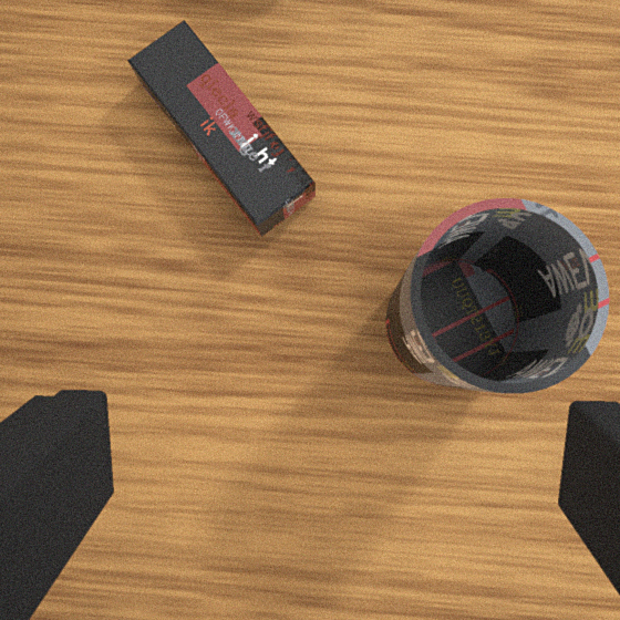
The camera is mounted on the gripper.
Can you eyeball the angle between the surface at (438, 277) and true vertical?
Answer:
90 deg.
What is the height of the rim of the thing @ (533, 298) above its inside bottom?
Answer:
5.9 cm.
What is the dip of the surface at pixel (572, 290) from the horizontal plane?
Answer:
89 deg.
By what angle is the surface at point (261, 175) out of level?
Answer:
0 deg.
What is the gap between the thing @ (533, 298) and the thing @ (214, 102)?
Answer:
4.4 cm.
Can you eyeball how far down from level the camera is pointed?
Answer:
83 deg.
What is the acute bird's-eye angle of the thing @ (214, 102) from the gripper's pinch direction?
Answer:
51 deg.
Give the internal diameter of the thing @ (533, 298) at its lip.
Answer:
4.4 cm.
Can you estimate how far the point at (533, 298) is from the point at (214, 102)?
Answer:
12.6 cm.
